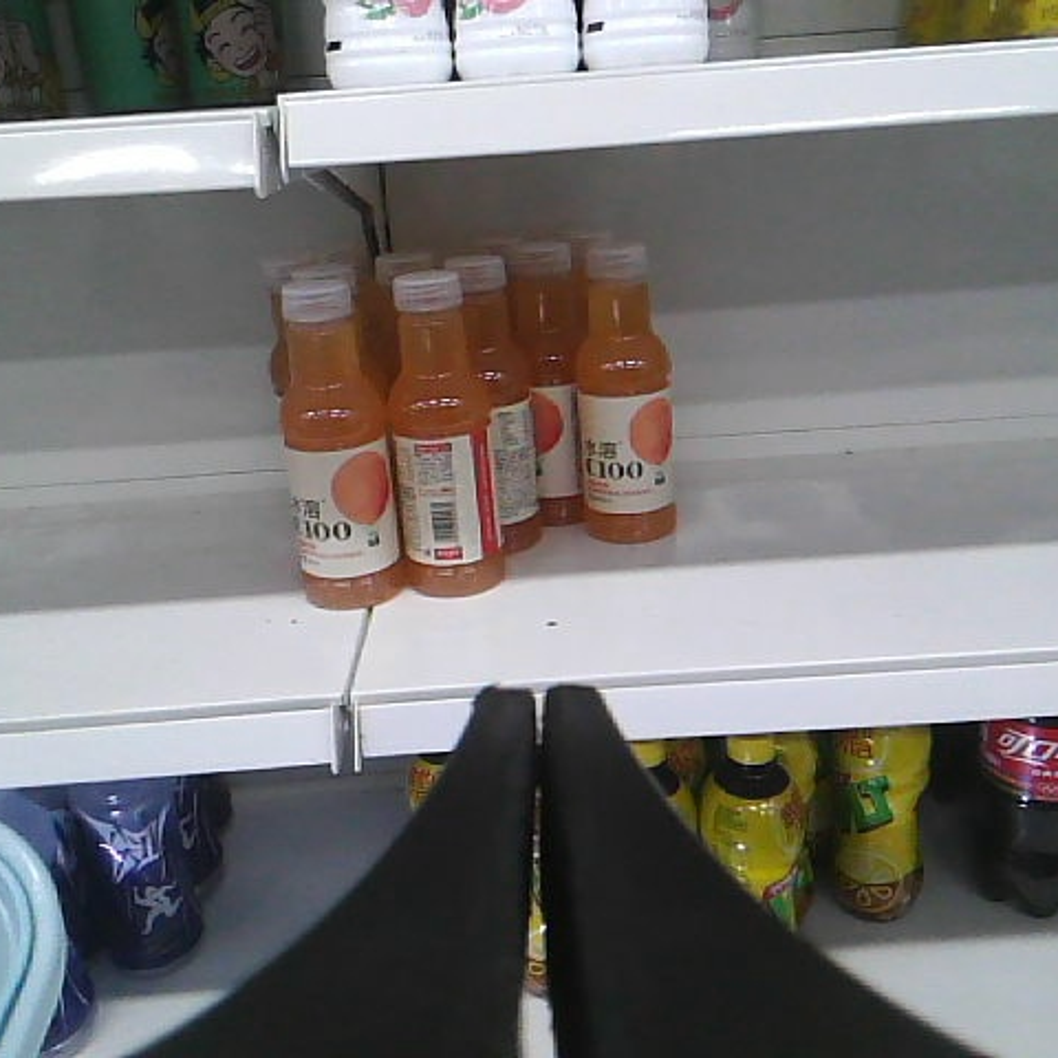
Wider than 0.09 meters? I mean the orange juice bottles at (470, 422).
No
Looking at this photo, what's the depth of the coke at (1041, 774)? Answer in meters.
Somewhere near 0.752 meters.
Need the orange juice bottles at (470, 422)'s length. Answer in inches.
I'd guess 7.9 inches.
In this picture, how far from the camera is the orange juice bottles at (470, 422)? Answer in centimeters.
Approximately 64.9 centimeters.
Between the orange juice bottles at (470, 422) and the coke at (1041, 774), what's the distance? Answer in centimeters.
Straight line: 46.3 centimeters.
